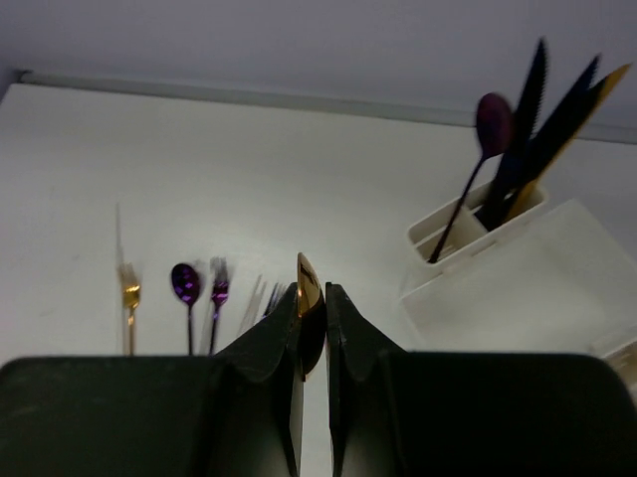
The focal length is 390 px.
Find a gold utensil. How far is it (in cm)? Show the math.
Location: (131, 288)
Opposite edges: (128, 263), (134, 347)
Size in pixels = sqrt((134 - 128)^2 + (347 - 263)^2) = 84 px
Real size ≈ 11.6 cm
Distance from the camera = focal length * real size / size in pixels = 390 * 11.6 / 84 = 53.9 cm
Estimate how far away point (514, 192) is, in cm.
35.9
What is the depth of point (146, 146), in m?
0.61
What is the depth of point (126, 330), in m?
0.51
